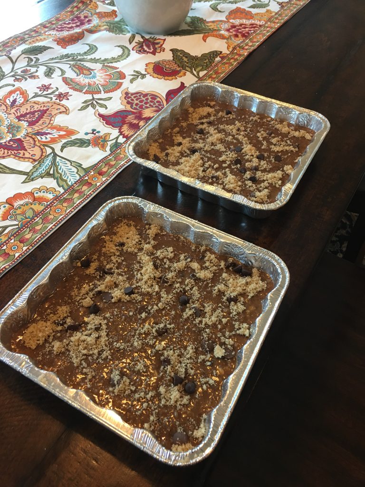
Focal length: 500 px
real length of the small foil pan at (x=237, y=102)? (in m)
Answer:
0.240 metres.
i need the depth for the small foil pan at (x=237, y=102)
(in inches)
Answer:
26.5 inches.
